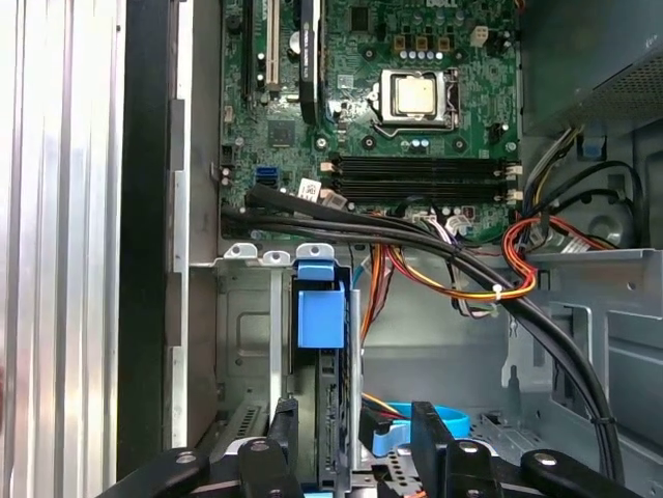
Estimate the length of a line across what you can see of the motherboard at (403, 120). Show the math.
Physical size ≈ 24.4 cm
Opposite edges: (222, 120), (517, 120)
Size in the image = 517 − 222 = 295 px
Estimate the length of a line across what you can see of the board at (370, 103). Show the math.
Physical size ≈ 24.4 cm
Opposite edges: (223, 103), (516, 103)
Size in the image = 516 − 223 = 293 px
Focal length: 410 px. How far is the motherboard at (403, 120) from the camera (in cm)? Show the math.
Distance = focal length × physical size / size in the image = 410 × 24.4 / 295 = 33.9 cm
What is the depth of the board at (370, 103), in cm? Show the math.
Distance = focal length × physical size / size in the image = 410 × 24.4 / 293 = 34.1 cm
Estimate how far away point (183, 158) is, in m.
0.18
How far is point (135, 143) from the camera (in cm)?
17.1
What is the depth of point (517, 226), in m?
0.31
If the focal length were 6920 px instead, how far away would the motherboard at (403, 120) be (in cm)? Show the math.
Distance = focal length × physical size / size in the image = 6920 × 24.4 / 295 = 572.4 cm
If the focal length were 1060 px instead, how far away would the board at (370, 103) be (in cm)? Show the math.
Distance = focal length × physical size / size in the image = 1060 × 24.4 / 293 = 88.3 cm
